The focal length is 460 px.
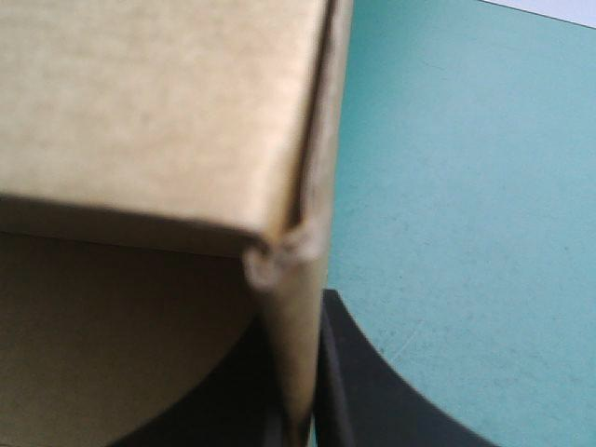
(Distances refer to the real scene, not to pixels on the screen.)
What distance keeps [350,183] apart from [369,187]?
1.1 centimetres

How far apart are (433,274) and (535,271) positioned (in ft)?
0.175

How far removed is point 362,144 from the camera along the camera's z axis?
29.0cm

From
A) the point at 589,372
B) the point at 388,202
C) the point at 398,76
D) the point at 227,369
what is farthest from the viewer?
the point at 398,76

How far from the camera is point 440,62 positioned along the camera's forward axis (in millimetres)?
334

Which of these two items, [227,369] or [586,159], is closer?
[227,369]

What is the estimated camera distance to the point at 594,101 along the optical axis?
0.312 m

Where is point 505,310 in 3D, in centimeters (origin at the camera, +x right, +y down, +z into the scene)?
(10.3, 5.4, 23.0)

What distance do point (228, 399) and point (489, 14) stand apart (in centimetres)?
38.0

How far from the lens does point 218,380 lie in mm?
77

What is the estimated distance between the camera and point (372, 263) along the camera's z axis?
0.800 ft

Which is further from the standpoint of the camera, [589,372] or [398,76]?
[398,76]

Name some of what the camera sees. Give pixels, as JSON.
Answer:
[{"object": "upright board", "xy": [141, 102]}]

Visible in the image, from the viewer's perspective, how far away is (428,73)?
32.8cm

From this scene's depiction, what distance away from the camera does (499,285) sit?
23.8 centimetres

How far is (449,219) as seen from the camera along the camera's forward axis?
10.23 inches

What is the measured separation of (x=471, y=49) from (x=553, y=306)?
0.199 meters

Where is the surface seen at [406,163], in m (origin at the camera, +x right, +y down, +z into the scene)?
(0.067, -0.023, 0.282)
